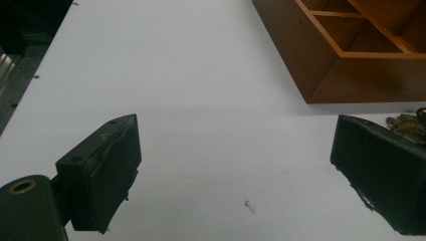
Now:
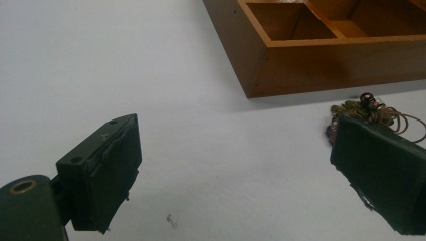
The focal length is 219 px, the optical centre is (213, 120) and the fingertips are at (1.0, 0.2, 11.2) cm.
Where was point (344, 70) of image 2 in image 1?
[403, 84]
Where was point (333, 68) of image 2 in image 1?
[393, 81]
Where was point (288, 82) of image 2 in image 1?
[348, 91]
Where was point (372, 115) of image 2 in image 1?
out of view
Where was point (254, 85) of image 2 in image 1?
[316, 92]
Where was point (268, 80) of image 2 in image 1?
[331, 88]
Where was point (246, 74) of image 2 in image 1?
[308, 81]
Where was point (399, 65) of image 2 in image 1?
out of view
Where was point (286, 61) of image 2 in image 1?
[352, 71]
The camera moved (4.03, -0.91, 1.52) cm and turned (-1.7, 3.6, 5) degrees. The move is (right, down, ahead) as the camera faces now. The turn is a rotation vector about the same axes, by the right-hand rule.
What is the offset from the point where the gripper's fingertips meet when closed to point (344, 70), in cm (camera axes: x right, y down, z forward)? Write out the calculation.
Match in image 1: (403, 84)
Lens distortion: small
With the camera's turn undone = (403, 84) rotated by (1.7, -3.6, -5) degrees = (377, 64)
Shift in x = 377 − 344 = 33 px
Pixels from centre = 377 − 213 = 164 px
Depth = (focal length × move right − pixels from centre × move ahead) / shift = (219 × 4.03 − 164 × 1.52) / 33 = (882.57 − 249.28) / 33 = 633.29 / 33 = 19.2 cm
Right of the camera = (x − centre x) × depth / focal length = (344 − 213) × 19.2 / 219 = 11.5 cm
Down from the camera = (y − centre y) × depth / focal length = (70 − 120) × 19.2 / 219 = -4.4 cm
From the fingertips = (right, down, depth) − fingertips = (11.5, -4.4, 19.2) − (1.0, 0.2, 11.2) = (10.5, -4.6, 8.0) cm
Is that point where the fingertips would close? no
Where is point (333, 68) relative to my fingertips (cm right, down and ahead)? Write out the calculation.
Match in image 1: (393, 81)
Lens distortion: small
With the camera's turn undone = (393, 81) rotated by (1.7, -3.6, -5) degrees = (368, 62)
Shift in x = 368 − 333 = 35 px
Pixels from centre = 368 − 213 = 155 px
Depth = (focal length × move right − pixels from centre × move ahead) / shift = (219 × 4.03 − 155 × 1.52) / 35 = (882.57 − 235.6) / 35 = 646.97 / 35 = 18.5 cm
Right of the camera = (x − centre x) × depth / focal length = (333 − 213) × 18.5 / 219 = 10.1 cm
Down from the camera = (y − centre y) × depth / focal length = (68 − 120) × 18.5 / 219 = -4.4 cm
From the fingertips = (right, down, depth) − fingertips = (10.1, -4.4, 18.5) − (1.0, 0.2, 11.2) = (9.1, -4.6, 7.3) cm
Is that point where the fingertips would close? no
